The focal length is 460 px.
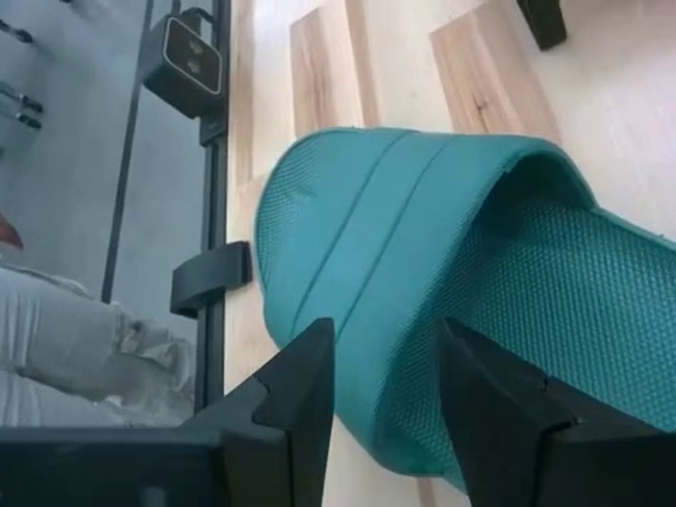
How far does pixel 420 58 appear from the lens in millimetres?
236

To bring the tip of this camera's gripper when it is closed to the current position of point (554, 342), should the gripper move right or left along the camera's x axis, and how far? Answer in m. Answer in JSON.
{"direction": "right", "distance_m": 0.051}

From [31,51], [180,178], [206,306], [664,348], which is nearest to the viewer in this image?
[664,348]

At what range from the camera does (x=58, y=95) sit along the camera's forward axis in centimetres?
284.6

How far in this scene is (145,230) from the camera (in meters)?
1.807

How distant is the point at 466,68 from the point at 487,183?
12.8 centimetres

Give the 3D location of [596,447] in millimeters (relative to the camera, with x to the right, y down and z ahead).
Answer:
(28, 21, 49)

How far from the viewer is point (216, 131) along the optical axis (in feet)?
1.022

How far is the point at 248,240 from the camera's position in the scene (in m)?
0.262

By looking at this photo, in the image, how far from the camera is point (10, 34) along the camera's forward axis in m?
3.278

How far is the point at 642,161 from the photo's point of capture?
0.161 meters

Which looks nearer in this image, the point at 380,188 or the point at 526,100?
the point at 380,188

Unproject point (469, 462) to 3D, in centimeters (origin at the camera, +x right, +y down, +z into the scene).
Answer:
(2.4, 3.8, 8.3)

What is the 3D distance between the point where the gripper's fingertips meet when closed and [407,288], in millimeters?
15

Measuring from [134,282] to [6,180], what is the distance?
1.808m

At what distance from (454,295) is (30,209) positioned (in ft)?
9.639

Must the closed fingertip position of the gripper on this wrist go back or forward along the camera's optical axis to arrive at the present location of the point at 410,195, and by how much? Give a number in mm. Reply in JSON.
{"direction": "forward", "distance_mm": 22}

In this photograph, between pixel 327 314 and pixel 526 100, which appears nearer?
pixel 327 314

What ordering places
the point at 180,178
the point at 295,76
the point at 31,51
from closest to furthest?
1. the point at 295,76
2. the point at 180,178
3. the point at 31,51

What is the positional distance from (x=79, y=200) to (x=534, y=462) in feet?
8.265

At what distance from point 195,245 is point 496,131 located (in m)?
1.519

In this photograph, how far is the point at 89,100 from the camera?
2.562 meters

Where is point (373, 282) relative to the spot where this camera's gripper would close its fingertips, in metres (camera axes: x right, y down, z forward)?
(-0.001, -0.011, 0.020)

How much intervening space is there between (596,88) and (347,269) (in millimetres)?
127

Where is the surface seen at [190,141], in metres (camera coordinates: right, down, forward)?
(-0.592, -0.450, 1.842)

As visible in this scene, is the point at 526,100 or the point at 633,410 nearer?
the point at 633,410

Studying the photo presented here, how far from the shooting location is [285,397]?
0.067m
